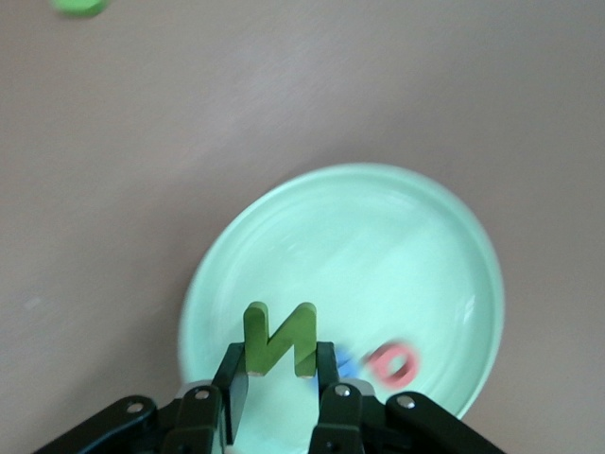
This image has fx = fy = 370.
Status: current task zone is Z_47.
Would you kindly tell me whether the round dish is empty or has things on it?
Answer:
It has things on it
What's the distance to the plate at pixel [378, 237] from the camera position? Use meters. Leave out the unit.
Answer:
0.23
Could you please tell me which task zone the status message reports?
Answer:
The reported task zone is Z_47.
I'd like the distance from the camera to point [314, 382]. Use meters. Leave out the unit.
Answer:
0.24
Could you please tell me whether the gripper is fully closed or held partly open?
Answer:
The gripper is partly open, with its fingers apart.
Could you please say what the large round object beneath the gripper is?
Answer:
A mint green plate
